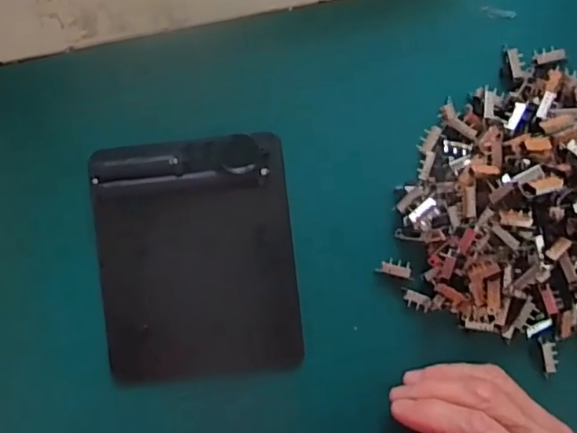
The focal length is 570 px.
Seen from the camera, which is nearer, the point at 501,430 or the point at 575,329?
the point at 501,430

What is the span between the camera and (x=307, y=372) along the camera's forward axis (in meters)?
0.324

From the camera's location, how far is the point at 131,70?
336 mm

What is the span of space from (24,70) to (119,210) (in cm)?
10.2

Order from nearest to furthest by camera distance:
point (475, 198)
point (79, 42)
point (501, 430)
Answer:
point (501, 430), point (475, 198), point (79, 42)

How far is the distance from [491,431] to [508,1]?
0.764ft

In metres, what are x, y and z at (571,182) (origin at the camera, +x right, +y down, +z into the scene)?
(0.147, -0.018, 0.298)

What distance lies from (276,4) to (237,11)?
0.074 ft

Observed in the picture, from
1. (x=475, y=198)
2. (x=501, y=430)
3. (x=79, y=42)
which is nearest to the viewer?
(x=501, y=430)

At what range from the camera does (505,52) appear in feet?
1.061

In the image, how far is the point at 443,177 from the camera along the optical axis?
0.314 meters

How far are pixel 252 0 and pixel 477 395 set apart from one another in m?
0.246

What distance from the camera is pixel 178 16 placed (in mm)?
332

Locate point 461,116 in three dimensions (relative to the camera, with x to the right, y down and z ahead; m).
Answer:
(0.096, -0.055, 0.319)

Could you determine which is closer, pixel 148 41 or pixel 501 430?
pixel 501 430

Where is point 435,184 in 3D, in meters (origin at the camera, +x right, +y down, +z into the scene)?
(0.080, -0.018, 0.313)

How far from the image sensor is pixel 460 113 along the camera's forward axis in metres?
0.320

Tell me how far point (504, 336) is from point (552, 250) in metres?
0.055

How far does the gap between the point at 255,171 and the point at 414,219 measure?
0.297 feet

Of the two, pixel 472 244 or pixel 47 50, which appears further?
pixel 47 50

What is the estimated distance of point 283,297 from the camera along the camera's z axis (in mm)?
329

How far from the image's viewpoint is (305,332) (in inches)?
12.87

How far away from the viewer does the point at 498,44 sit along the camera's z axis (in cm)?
32.4
